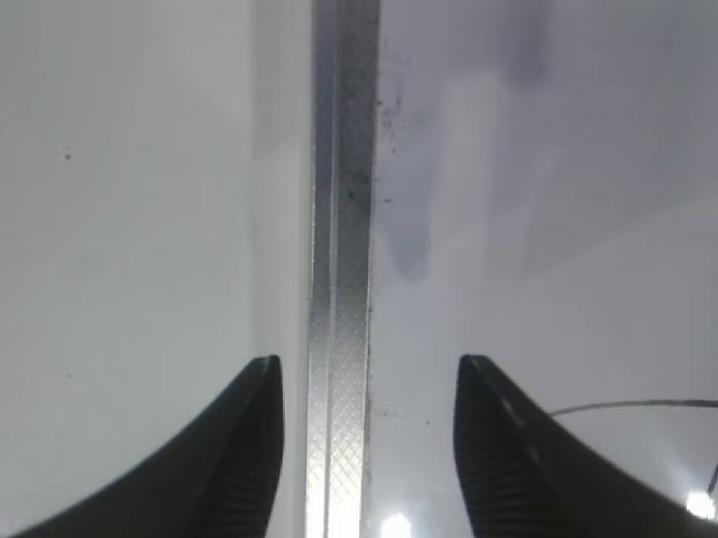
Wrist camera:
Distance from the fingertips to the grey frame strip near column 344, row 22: 0.093 m.
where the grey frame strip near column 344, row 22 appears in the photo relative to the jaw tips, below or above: Above.
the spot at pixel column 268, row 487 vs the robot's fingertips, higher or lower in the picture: Lower.
